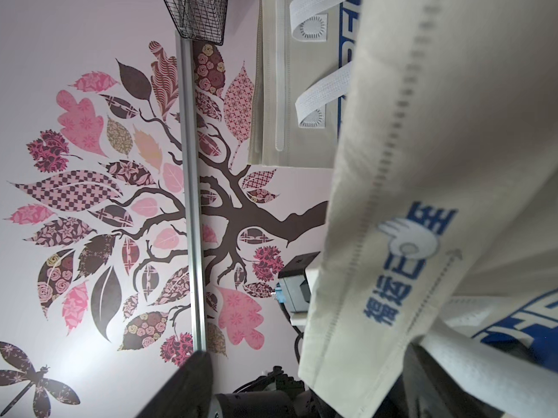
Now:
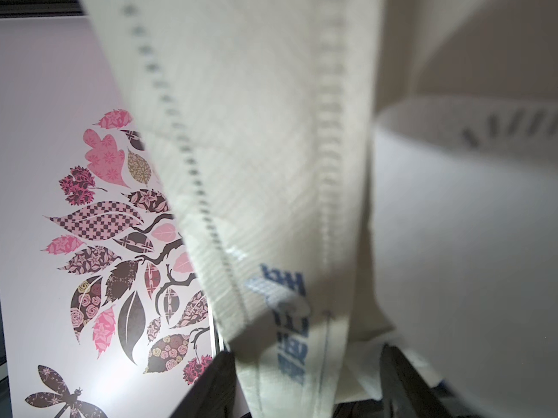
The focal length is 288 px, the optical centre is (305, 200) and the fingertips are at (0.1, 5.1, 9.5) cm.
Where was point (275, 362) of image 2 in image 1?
[362, 306]
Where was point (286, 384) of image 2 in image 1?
[365, 327]
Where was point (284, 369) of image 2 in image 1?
[371, 312]
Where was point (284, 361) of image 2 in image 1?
[375, 304]
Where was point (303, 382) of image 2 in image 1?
[391, 322]
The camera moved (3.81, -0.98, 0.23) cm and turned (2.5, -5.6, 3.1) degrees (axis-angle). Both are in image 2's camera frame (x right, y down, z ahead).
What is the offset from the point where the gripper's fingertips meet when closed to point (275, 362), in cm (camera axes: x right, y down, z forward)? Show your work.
Match in image 1: (362, 306)
Lens distortion: small
Without the rotation = (362, 306) rotated by (-2.5, 5.6, -3.1) degrees = (400, 319)
Parallax in x = 400 − 275 = 125 px
Pixels from centre = 400 − 305 = 95 px
Depth = (focal length × move right − pixels from centre × move ahead) ÷ parallax = (288 × 3.81 − 95 × 0.23) ÷ 125 = (1097.28 − 21.85) ÷ 125 = 1075.43 ÷ 125 = 8.6 cm
Right of the camera ≈ -0.9 cm
Down from the camera ≈ 4.5 cm
Offset = (right, down, depth) − fingertips = (-0.9, 4.5, 8.6) − (0.1, 5.1, 9.5) = (-1.0, -0.6, -0.9) cm
Would the fingertips close on that exact spot? yes
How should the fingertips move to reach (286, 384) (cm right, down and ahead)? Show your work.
Match in image 1: (365, 327)
Lens distortion: small
Without the rotation = (365, 327) rotated by (-2.5, 5.6, -3.1) degrees = (404, 342)
Parallax in x = 404 − 286 = 118 px
Pixels from centre = 404 − 305 = 99 px
Depth = (focal length × move right − pixels from centre × move ahead) ÷ parallax = (288 × 3.81 − 99 × 0.23) ÷ 118 = (1097.28 − 22.77) ÷ 118 = 1074.51 ÷ 118 = 9.1 cm
Right of the camera ≈ -0.6 cm
Down from the camera ≈ 5.5 cm
Offset = (right, down, depth) − fingertips = (-0.6, 5.5, 9.1) − (0.1, 5.1, 9.5) = (-0.7, 0.4, -0.4) cm
Would the fingertips close on that exact spot? yes
